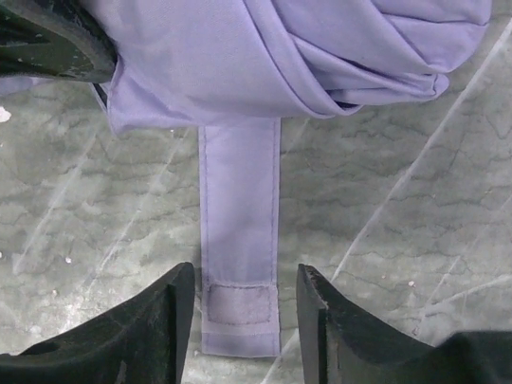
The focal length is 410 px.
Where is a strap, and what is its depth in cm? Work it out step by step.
Pixel: (240, 144)
Opposite edges: (201, 237), (277, 237)
Apparent size = 277 − 201 = 76 px
Physical size ≈ 2.8 cm
Depth = focal length × physical size ÷ apparent size = 410 × 2.8 ÷ 76 = 15.1 cm
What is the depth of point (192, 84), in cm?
10.8
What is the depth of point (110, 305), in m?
0.160
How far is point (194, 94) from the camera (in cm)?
11.2
